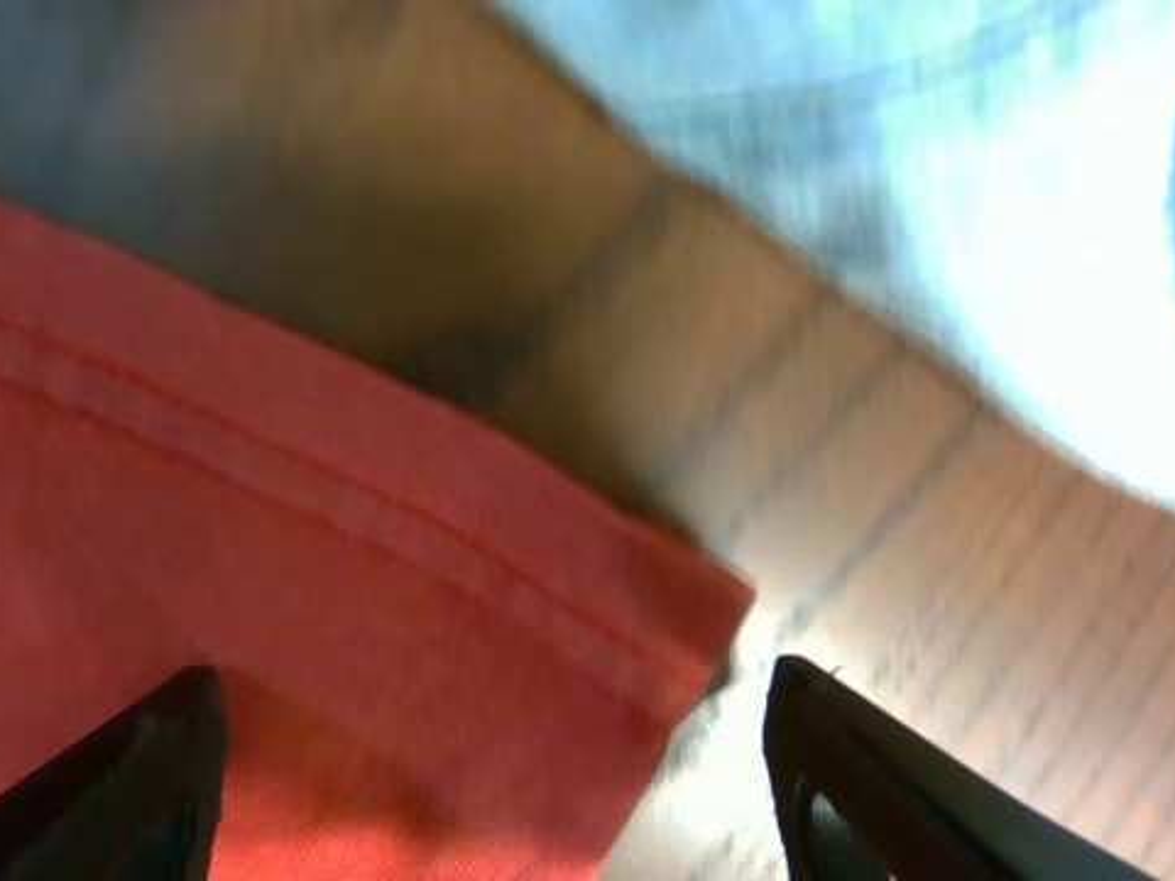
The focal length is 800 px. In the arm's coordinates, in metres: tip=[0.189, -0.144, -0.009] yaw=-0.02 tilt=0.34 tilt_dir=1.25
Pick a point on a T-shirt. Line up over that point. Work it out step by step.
T-shirt: at (79, 539)
Going straight down, the gripper lands at: (480, 706)
Error right in the image ≈ -0.048 m
Error up in the image ≈ 0.022 m
Image right, in the arm's axes = (cos(yaw), sin(yaw)) = (cos(-0.02), sin(-0.02)) = (1.000, -0.020)
Image up, in the arm's axes = (-sin(yaw), cos(yaw)) = (0.020, 1.000)
Move = error right × image right + error up × image up = -0.048 × (1.000, -0.020) + 0.022 × (0.020, 1.000) = (-0.048, 0.023) m
New position = tip + move = (0.189, -0.144) + (-0.048, 0.023) = (0.141, -0.121) m
Distance to move = √((-0.048)² + 0.023²) = 0.053 m
Lined up to begin with (within 0.02 m)? 0.053 ≥ 0.02, so no
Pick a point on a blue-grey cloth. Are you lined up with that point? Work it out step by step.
Blue-grey cloth: at (987, 194)
Going straight down, the gripper lands at: (480, 706)
Error right in the image ≈ 0.048 m
Error up in the image ≈ 0.061 m
Image right, in the arm's axes = (cos(yaw), sin(yaw)) = (cos(-0.02), sin(-0.02)) = (1.000, -0.020)
Image up, in the arm's axes = (-sin(yaw), cos(yaw)) = (0.020, 1.000)
Move = error right × image right + error up × image up = 0.048 × (1.000, -0.020) + 0.061 × (0.020, 1.000) = (0.049, 0.060) m
New position = tip + move = (0.189, -0.144) + (0.049, 0.060) = (0.238, -0.084) m
Distance to move = √(0.049² + 0.060²) = 0.077 m
Lined up (within 0.02 m)? 0.077 ≥ 0.02, so no
